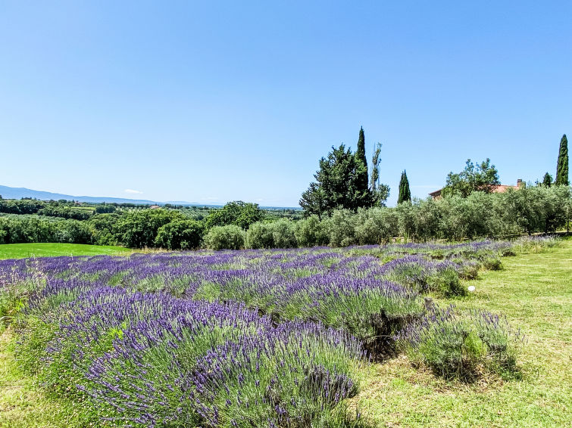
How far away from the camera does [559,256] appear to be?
1028cm

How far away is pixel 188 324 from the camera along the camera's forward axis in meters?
2.56

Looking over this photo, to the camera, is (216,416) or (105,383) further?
(105,383)

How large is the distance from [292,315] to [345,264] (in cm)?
404

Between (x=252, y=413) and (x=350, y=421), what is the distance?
69 cm

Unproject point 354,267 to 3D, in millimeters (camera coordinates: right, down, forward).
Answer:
(1541, 1207, 6453)

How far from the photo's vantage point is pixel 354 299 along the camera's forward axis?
348 cm

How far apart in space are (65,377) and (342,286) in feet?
10.5

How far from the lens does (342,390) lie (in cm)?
178

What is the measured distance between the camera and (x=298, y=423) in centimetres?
159

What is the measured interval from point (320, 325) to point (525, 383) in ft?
6.15

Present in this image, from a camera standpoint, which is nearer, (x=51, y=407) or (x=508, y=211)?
(x=51, y=407)

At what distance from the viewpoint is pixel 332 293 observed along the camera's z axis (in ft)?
12.2

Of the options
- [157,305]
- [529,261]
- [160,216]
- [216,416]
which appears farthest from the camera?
[160,216]

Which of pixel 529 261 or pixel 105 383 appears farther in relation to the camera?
pixel 529 261

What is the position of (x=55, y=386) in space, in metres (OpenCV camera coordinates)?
(-2.25, 1.69, 2.79)

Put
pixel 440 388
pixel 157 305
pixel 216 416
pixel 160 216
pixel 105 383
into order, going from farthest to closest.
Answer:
pixel 160 216, pixel 157 305, pixel 440 388, pixel 105 383, pixel 216 416

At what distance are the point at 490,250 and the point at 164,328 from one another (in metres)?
11.3

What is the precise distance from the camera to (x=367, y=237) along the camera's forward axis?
19.0m

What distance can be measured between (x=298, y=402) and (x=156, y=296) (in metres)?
2.99

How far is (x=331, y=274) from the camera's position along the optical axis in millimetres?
5469

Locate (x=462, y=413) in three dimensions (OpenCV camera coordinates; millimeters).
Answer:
(1358, 1536, 2197)

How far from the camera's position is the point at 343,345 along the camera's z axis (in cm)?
252
